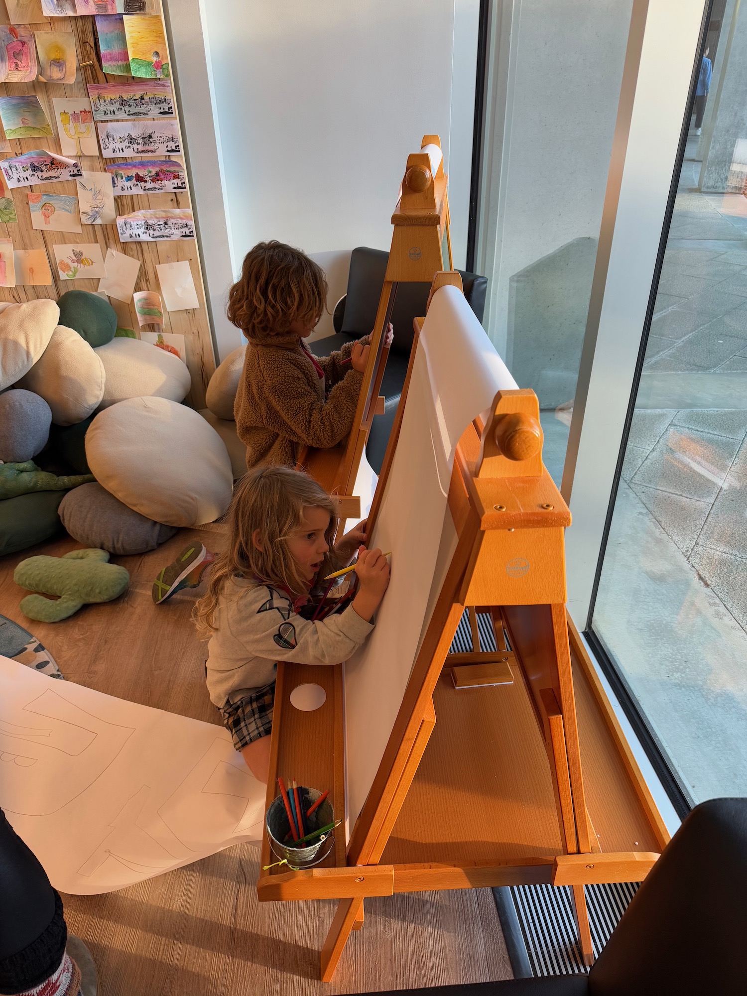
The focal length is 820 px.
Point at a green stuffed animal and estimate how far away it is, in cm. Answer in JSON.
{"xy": [67, 582], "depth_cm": 272.6}
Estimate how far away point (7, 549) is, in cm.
291.6
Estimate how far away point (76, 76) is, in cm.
309.5
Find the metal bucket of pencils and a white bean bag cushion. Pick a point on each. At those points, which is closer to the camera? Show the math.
Metal bucket of pencils: at (309, 824), depth ≈ 136.4 cm
White bean bag cushion: at (161, 460), depth ≈ 300.3 cm
Depths: 136.4 < 300.3
Closer to the camera: metal bucket of pencils
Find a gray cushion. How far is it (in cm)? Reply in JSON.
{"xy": [109, 522], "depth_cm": 291.8}
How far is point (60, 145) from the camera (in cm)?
323.7
